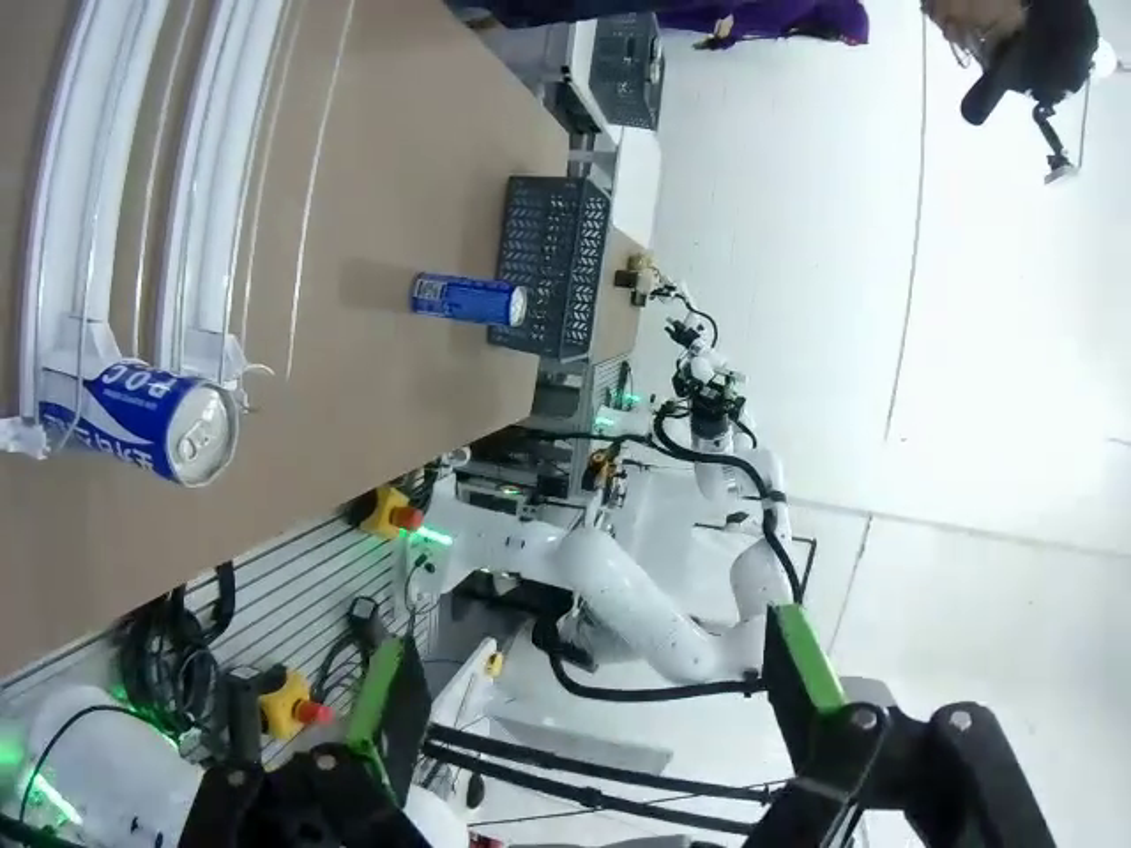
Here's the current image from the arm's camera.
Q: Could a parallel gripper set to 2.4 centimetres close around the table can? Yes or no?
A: no
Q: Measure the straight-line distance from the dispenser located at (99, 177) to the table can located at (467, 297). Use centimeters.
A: about 47.9 centimetres
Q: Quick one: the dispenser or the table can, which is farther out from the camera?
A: the table can
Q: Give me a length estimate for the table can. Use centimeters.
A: about 14.3 centimetres
